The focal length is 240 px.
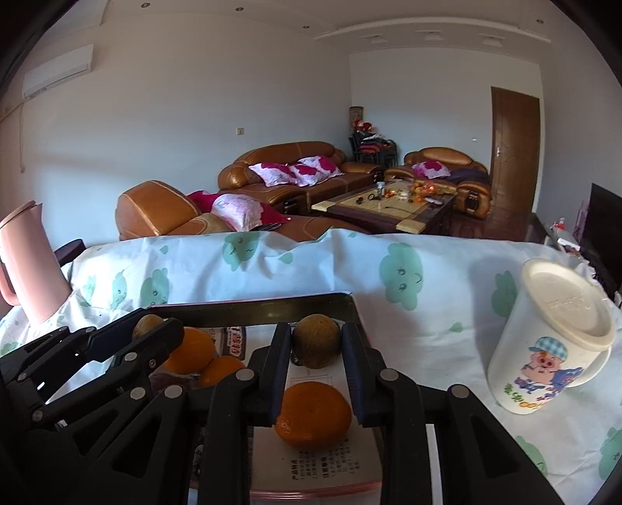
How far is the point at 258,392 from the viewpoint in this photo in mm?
72

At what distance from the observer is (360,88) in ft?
11.56

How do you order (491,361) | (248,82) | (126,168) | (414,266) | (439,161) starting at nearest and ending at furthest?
(491,361) < (414,266) < (126,168) < (248,82) < (439,161)

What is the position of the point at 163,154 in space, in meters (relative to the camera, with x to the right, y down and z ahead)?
(-1.497, -1.123, 1.830)

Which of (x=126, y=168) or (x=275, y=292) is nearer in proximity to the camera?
(x=275, y=292)

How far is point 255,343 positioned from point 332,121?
4218 mm

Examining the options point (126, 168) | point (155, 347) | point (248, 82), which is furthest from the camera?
point (248, 82)

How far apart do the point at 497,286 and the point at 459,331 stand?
0.208 ft

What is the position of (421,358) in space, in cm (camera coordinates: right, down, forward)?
(9.3, 7.8, 18.0)

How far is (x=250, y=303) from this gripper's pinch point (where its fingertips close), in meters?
0.09

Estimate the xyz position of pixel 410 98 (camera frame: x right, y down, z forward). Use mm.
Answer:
(1663, -2925, 3099)

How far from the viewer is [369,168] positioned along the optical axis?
3.22 m

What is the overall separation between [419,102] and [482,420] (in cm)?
450.0

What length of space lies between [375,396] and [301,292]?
15.6cm

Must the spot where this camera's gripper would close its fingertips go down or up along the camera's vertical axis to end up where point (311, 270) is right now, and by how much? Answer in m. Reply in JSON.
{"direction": "up", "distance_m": 0.034}

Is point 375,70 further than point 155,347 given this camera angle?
Yes

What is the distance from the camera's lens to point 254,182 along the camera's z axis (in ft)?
7.50

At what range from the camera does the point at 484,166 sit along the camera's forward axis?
2.70 metres

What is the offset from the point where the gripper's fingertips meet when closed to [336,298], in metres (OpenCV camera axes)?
(0.018, -0.011, 0.072)

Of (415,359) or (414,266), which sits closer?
(415,359)

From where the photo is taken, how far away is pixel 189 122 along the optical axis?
1907 millimetres

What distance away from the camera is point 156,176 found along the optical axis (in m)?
1.86

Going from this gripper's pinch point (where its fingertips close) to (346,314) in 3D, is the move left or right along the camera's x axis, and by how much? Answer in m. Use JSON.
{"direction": "right", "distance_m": 0.027}

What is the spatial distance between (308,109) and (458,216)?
266.4 centimetres

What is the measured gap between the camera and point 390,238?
0.765ft

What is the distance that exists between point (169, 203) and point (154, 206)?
0.268ft

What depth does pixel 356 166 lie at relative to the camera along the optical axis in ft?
10.67
